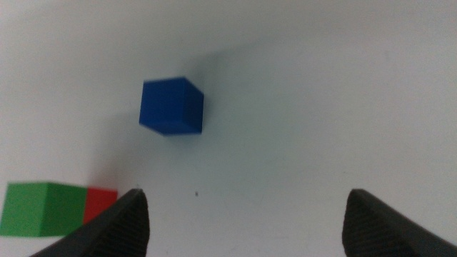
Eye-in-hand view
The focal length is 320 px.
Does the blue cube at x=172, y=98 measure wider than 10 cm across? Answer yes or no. No
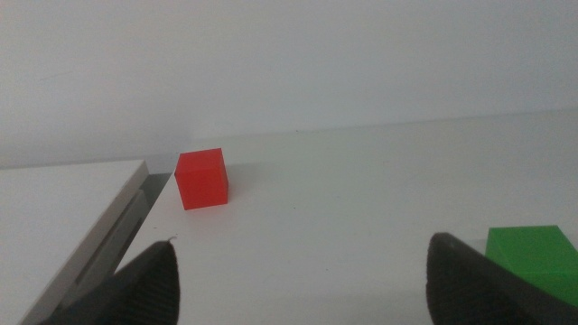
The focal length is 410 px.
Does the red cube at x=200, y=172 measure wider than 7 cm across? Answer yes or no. No
